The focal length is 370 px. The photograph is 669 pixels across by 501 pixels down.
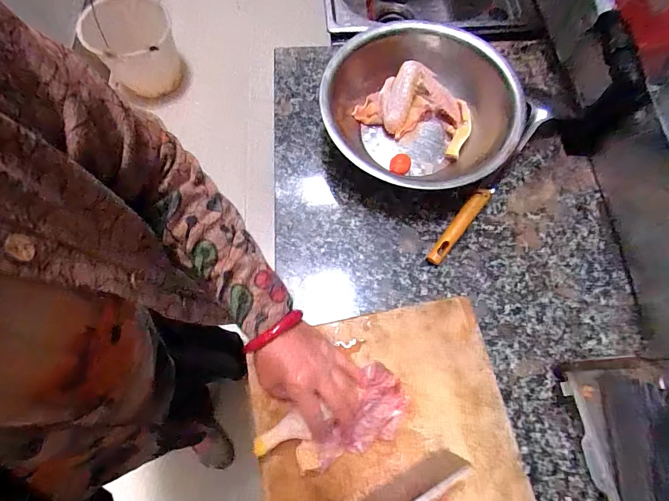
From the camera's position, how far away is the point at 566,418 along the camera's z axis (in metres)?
0.45

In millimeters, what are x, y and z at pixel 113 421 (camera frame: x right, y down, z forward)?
(-178, 138, 297)

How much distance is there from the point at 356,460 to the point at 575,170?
0.52m

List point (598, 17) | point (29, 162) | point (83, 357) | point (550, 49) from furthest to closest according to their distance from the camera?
point (550, 49)
point (598, 17)
point (83, 357)
point (29, 162)

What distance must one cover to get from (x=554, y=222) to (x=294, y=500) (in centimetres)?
49.9

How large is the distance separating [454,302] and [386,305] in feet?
0.29

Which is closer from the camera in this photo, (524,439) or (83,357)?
(83,357)

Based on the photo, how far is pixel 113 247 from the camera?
26.8cm

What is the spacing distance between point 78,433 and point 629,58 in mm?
701

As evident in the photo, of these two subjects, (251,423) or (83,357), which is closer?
(83,357)

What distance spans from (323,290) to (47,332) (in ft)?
1.10

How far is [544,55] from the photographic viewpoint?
2.012 feet

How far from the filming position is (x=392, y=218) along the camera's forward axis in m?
0.54

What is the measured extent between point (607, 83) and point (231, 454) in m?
1.22

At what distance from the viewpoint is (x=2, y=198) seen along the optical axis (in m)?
0.18

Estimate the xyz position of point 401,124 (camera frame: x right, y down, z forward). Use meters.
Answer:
(0.103, -0.193, 0.563)

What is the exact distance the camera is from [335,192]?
1.810ft

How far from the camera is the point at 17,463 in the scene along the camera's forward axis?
8.31 inches

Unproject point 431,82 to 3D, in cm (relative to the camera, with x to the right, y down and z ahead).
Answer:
(15.0, -26.0, 56.7)

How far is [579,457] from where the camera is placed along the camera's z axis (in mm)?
438

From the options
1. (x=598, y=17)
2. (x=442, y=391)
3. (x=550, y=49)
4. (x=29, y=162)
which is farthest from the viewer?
(x=550, y=49)

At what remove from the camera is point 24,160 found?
0.639 ft

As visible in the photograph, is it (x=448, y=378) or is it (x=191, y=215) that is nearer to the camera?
(x=191, y=215)
